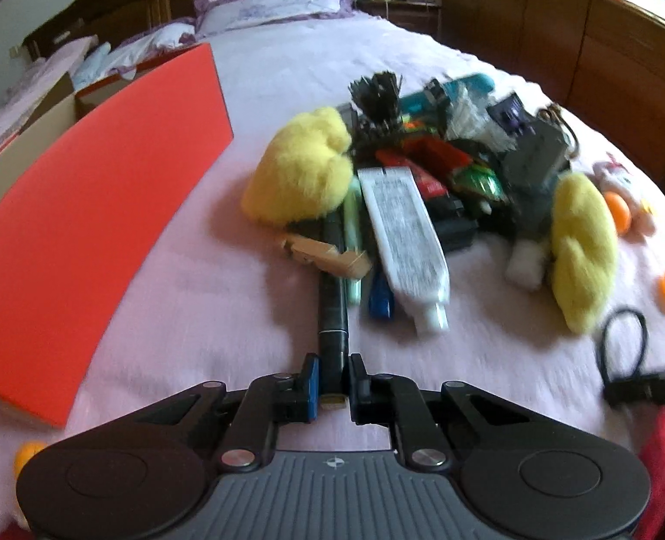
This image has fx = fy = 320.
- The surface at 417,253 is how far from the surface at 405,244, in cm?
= 0.9
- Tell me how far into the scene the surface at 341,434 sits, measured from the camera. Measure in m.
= 0.145
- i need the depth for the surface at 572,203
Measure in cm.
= 14.8
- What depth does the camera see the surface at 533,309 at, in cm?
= 18.0
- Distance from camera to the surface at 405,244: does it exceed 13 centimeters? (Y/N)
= Y
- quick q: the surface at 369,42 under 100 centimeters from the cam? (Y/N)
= Y
